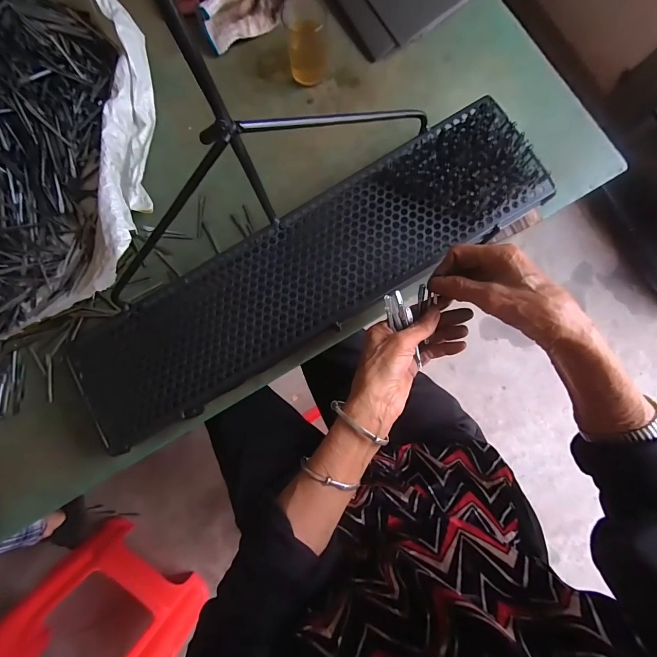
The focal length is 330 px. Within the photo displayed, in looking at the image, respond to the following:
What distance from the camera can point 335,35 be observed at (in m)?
0.49

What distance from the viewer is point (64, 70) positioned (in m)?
0.47

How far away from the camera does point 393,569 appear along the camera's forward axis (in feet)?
0.89

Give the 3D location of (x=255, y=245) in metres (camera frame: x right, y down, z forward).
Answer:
(-0.090, -0.101, 0.408)

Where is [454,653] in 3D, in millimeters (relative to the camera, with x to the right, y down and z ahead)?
(74, 191, 196)

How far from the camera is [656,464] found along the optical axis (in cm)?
29.2

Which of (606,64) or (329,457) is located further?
(606,64)

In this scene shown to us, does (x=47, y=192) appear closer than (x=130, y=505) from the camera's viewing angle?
Yes

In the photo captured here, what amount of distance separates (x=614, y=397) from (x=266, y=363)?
0.34 meters

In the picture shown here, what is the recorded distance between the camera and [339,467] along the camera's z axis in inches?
11.77

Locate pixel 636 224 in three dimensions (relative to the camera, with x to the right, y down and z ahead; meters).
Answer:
(1.080, -0.365, 1.167)

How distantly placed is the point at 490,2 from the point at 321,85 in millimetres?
275

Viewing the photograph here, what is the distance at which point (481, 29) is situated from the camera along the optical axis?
0.49m

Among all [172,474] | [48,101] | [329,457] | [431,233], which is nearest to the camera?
[329,457]

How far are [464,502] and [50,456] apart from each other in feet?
1.75

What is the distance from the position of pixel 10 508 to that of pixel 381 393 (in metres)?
0.52

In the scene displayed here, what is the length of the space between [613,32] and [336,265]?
1.29m

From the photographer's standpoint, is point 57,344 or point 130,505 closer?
point 57,344

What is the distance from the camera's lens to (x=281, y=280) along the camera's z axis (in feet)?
1.33

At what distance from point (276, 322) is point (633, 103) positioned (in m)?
1.39

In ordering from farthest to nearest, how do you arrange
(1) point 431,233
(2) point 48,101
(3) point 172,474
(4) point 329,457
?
(3) point 172,474 > (2) point 48,101 > (1) point 431,233 > (4) point 329,457

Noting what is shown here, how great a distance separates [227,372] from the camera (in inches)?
15.52

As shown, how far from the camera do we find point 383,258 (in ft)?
1.29
